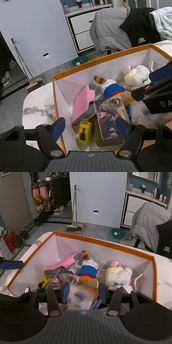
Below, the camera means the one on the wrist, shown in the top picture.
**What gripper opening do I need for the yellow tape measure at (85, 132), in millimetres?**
around 29 millimetres

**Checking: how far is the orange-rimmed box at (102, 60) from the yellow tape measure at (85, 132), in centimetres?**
around 18.0 centimetres

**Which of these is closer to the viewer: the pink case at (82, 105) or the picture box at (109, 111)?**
the picture box

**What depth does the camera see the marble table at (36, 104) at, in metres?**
around 0.392 metres

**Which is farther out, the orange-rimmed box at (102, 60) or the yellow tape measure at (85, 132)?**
the orange-rimmed box

